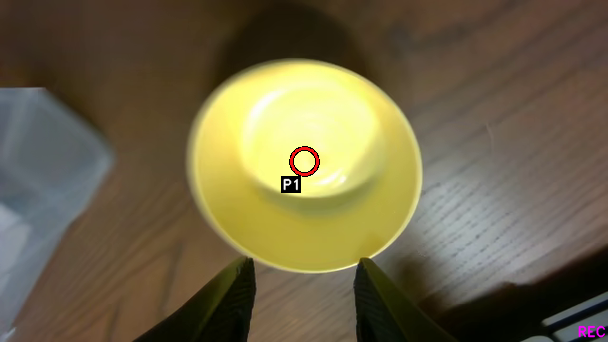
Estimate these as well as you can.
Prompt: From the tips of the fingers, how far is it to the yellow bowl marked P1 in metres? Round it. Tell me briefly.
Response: My estimate: 0.11 m.

